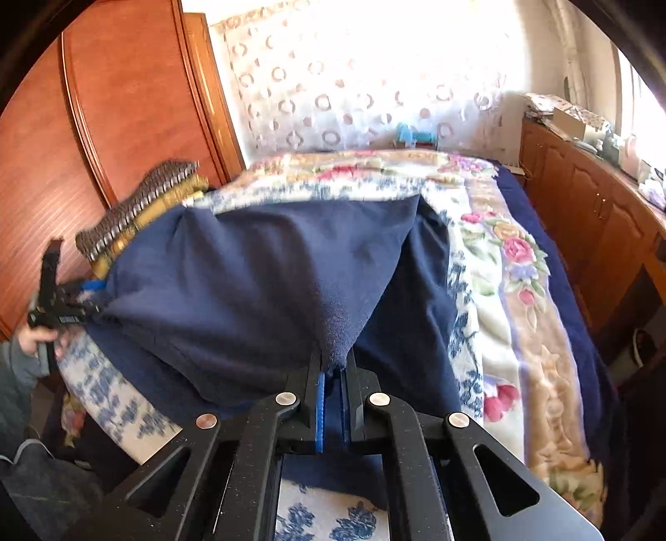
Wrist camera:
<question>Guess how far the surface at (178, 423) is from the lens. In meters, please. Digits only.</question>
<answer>0.165</answer>
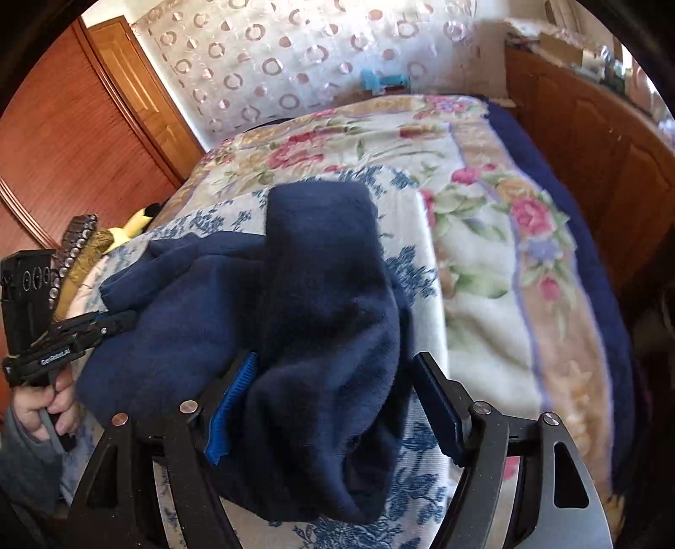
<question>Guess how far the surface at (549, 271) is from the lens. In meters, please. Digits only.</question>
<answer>0.373</answer>
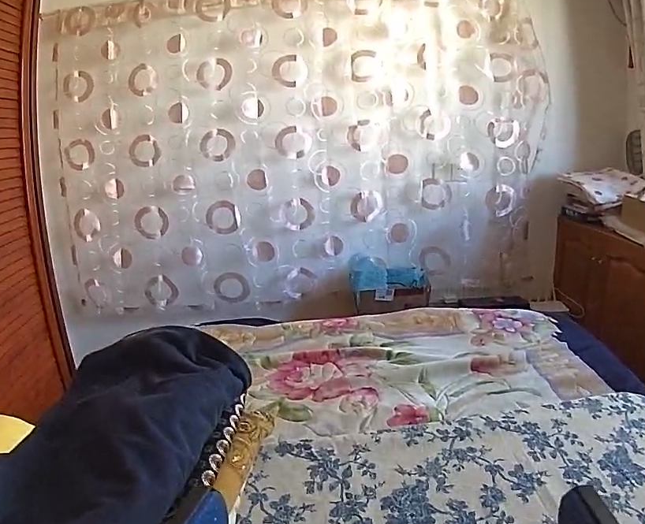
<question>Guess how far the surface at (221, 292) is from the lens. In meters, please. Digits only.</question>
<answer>2.145</answer>
